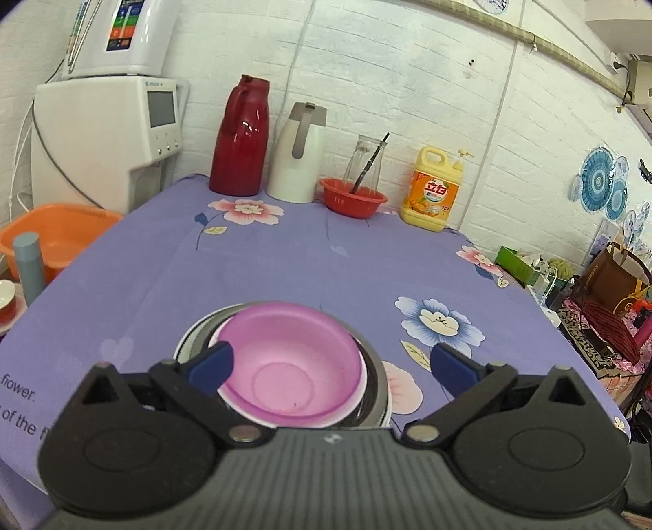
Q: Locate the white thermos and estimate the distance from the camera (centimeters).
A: 298,155, 66 cm
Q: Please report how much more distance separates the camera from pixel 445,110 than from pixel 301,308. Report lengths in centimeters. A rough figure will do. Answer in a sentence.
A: Seen from the camera, pixel 445,110 lies further off than pixel 301,308 by about 55 cm.
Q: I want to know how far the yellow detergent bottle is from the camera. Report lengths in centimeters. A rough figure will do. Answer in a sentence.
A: The distance from the camera to the yellow detergent bottle is 81 cm.
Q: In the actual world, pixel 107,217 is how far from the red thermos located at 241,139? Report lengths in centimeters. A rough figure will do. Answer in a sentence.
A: The distance separating pixel 107,217 and the red thermos located at 241,139 is roughly 39 cm.
